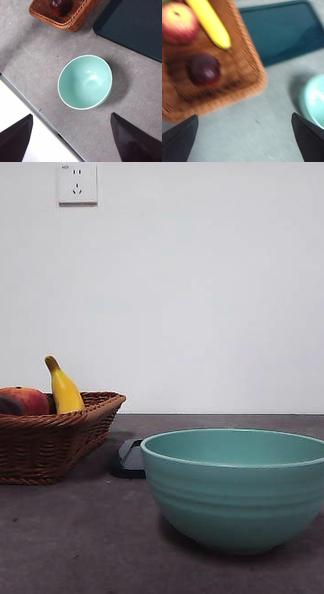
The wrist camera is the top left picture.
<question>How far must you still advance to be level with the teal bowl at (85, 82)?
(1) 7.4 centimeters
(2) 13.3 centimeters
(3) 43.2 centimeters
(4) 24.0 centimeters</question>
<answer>(4)</answer>
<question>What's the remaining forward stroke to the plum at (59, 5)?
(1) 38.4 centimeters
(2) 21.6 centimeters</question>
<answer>(1)</answer>
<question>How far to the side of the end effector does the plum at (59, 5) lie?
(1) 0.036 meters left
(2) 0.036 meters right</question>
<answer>(1)</answer>
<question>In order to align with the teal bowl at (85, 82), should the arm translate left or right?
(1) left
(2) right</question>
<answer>(2)</answer>
